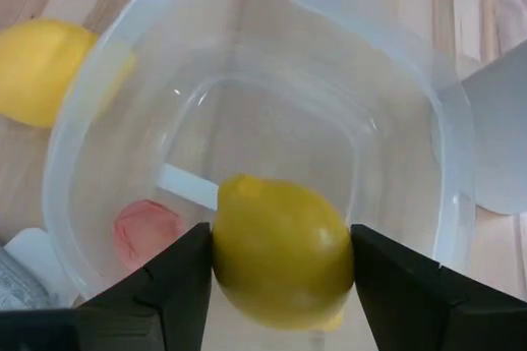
Q1. Quick one: is the yellow lemon at (281, 233) under 0.06 meters wide? Return a boolean.
A1. true

